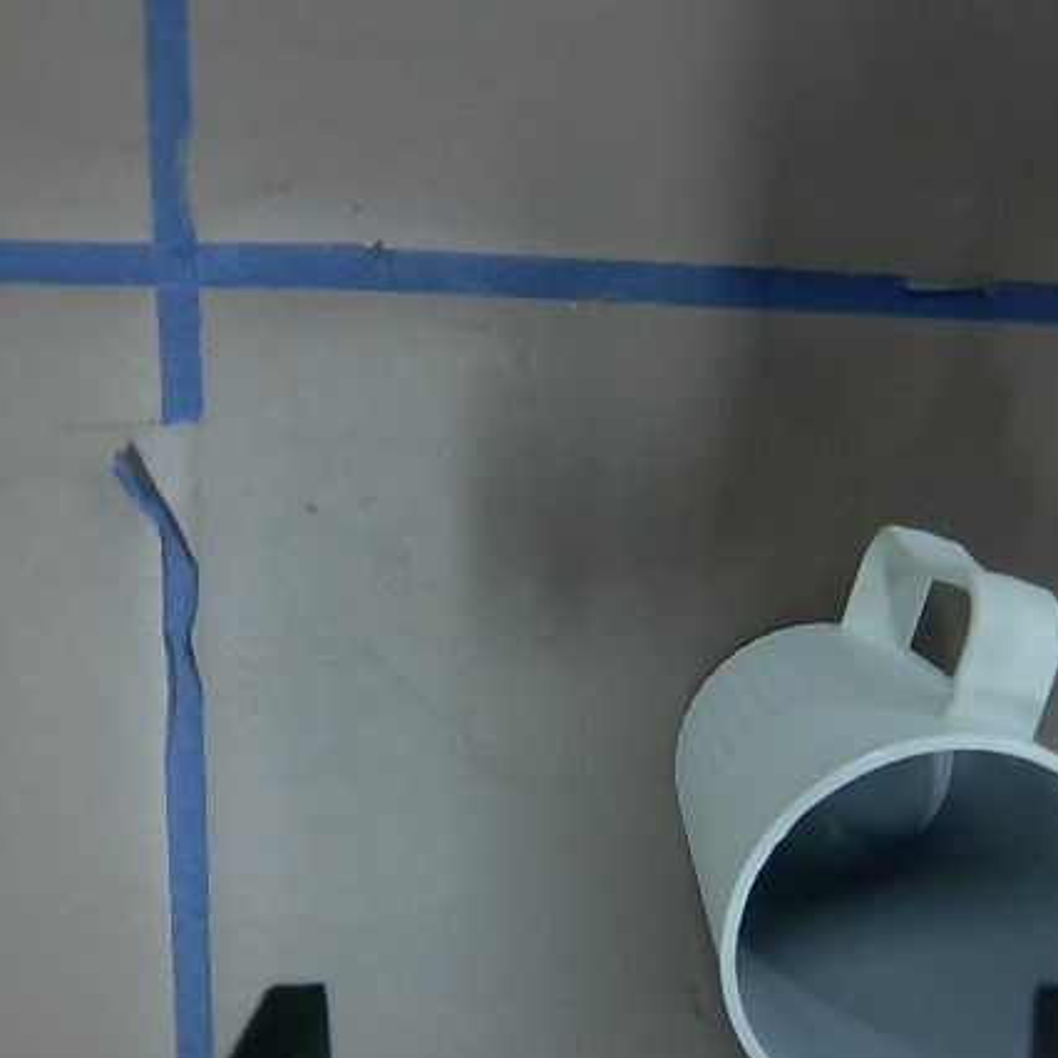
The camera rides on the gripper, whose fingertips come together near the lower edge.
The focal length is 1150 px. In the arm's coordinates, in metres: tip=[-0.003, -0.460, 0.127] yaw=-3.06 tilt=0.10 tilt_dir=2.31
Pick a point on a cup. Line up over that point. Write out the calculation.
Cup: pixel (910, 868)
Going straight down, the gripper lands at: (599, 714)
Error right in the image: about 0.081 m
Error up in the image: about -0.043 m
Image right, in the arm's axes = (cos(yaw), sin(yaw)) = (cos(-3.06), sin(-3.06)) = (-0.997, -0.082)
Image up, in the arm's axes = (-sin(yaw), cos(yaw)) = (0.082, -0.997)
Move = error right * image right + error up * image up = 0.081 * (-0.997, -0.082) + (-0.043) * (0.082, -0.997) = (-0.084, 0.036) m
Goal = tip + move = (-0.003, -0.460) + (-0.084, 0.036) = (-0.087, -0.424) m
Length of the move = sqrt((-0.084)^2 + 0.036^2) = 0.091 m
Lined up before moving (within 0.02 m)? 0.091 >= 0.02, so no
